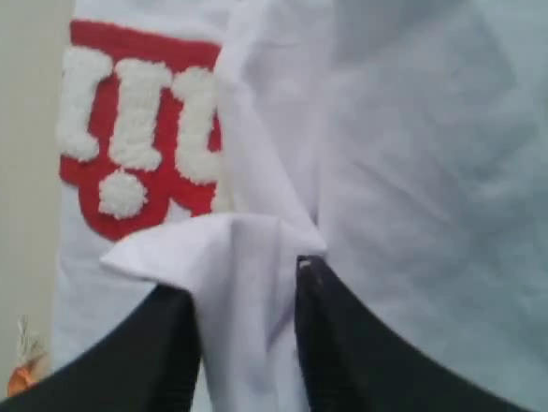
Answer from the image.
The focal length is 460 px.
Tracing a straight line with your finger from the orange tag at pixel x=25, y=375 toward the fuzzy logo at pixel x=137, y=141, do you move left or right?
right
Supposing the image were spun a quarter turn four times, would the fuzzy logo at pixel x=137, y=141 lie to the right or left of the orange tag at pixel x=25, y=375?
right
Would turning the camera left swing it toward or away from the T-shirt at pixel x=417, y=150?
away from
